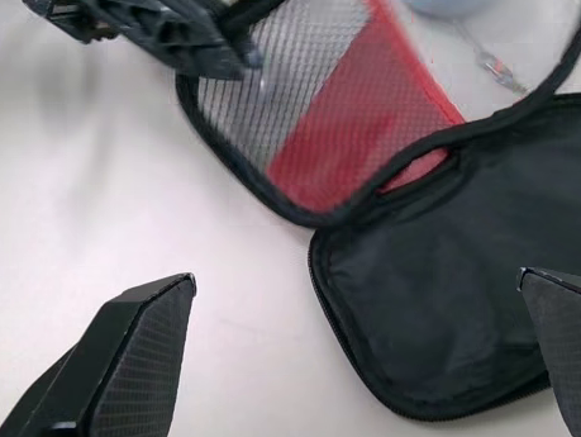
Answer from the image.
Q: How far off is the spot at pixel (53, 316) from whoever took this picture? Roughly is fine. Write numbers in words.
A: Two hundred thirty-three millimetres
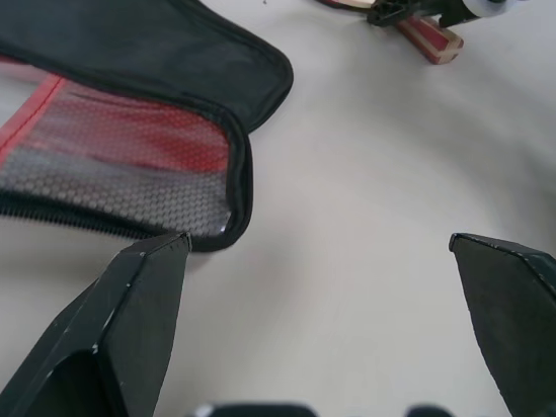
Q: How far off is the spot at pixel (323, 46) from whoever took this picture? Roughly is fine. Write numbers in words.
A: Three hundred eighteen millimetres
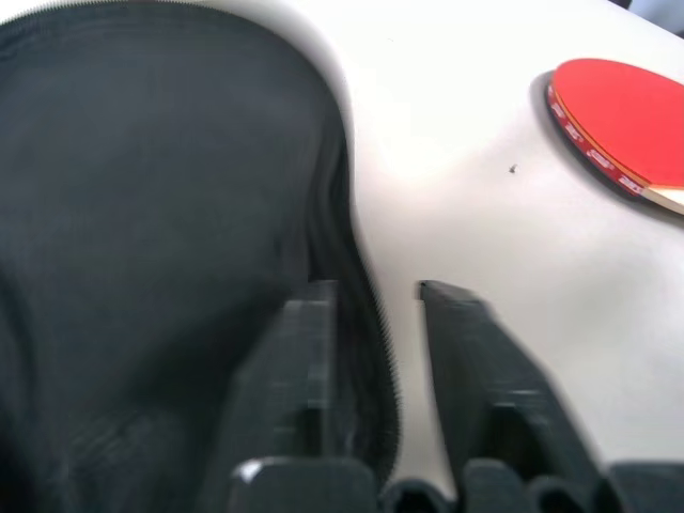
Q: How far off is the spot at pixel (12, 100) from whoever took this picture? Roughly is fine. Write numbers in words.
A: One hundred twenty-nine millimetres
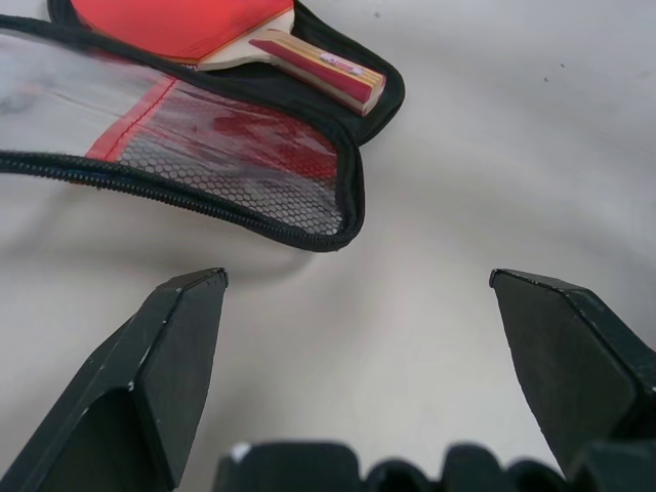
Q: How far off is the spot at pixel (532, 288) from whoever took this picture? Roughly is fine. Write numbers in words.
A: Eighty-six millimetres
